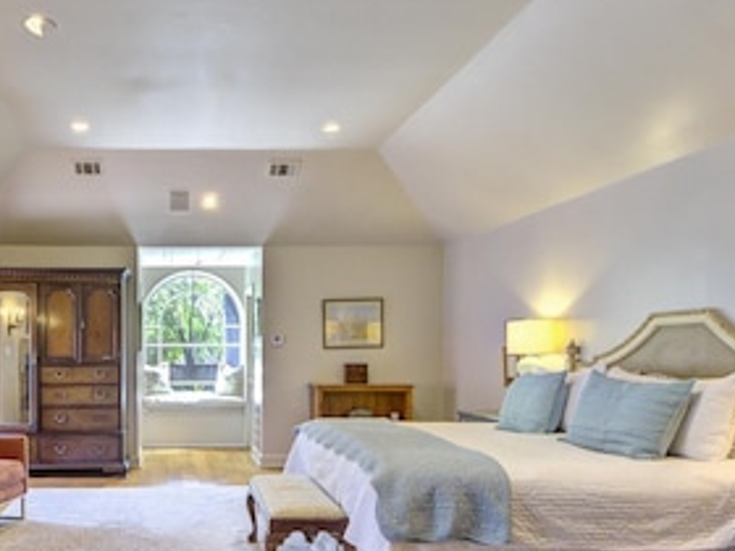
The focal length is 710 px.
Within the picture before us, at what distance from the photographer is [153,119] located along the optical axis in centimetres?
526

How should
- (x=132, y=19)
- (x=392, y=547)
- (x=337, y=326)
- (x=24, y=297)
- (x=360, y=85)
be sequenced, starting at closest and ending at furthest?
1. (x=392, y=547)
2. (x=132, y=19)
3. (x=360, y=85)
4. (x=24, y=297)
5. (x=337, y=326)

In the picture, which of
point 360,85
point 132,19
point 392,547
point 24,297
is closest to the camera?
point 392,547

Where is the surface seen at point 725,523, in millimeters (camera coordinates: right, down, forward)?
(1497, 1099, 3378)

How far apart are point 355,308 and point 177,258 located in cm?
253

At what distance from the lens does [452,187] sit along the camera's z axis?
6.60 meters

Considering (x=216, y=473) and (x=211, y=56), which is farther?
(x=216, y=473)

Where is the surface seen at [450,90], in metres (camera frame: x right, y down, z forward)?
(0.48, -1.20, 5.21)

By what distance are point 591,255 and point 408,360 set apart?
110 inches

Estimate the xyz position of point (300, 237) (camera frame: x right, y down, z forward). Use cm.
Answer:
(-75, -37, 759)

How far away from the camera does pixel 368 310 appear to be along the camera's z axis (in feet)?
25.6

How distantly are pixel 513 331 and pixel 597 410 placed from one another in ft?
5.69

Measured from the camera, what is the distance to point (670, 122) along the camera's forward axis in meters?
4.50

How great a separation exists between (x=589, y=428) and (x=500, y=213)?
2761 mm

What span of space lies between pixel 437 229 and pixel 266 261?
1762 mm

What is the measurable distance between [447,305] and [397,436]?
388cm

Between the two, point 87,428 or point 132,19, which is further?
point 87,428

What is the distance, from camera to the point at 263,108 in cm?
520

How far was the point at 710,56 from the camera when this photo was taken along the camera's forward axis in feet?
12.9

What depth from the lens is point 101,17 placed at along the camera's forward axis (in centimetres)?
366

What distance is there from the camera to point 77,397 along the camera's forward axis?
253 inches

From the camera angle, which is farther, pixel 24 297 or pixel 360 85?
pixel 24 297

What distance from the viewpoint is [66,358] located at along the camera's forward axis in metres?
6.42
